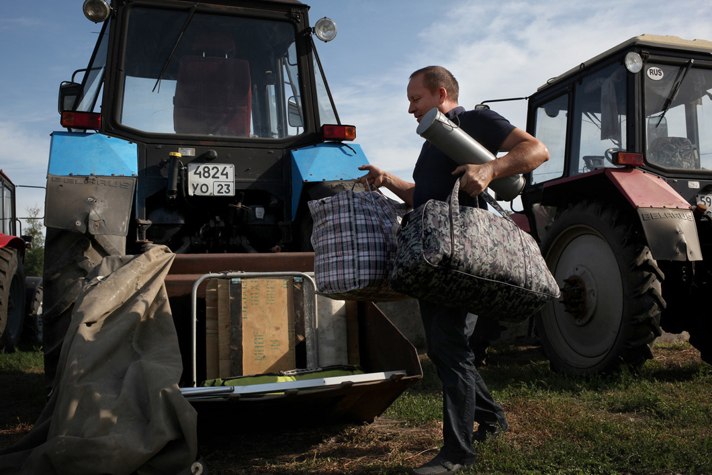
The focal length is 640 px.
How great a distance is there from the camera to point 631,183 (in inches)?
165

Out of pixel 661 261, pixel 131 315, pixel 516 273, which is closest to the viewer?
pixel 516 273

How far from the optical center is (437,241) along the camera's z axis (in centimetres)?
219

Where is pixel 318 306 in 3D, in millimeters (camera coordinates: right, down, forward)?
(-197, 360, 3344)

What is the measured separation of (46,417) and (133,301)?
1.89 feet

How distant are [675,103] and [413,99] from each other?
296 centimetres

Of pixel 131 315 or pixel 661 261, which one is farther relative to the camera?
pixel 661 261

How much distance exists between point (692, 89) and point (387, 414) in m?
3.40

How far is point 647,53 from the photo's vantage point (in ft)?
15.5

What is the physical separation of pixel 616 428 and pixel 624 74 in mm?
2922

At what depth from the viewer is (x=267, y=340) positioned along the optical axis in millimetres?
3170

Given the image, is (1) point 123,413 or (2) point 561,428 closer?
(1) point 123,413

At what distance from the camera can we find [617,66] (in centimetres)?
489

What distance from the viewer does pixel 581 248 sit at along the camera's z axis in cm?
467

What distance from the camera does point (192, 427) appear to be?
7.66 ft

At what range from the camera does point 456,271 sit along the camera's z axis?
2.19 metres

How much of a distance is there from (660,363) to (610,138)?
170cm

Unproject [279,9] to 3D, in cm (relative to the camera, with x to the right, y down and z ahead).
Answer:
(-56, -165, 464)

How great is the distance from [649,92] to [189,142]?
10.8ft

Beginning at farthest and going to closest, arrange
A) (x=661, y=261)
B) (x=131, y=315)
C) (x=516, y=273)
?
1. (x=661, y=261)
2. (x=131, y=315)
3. (x=516, y=273)

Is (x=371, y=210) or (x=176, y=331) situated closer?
(x=371, y=210)

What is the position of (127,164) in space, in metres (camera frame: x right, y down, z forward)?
(-1.33, -0.42, 3.76)

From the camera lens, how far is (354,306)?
3412 mm
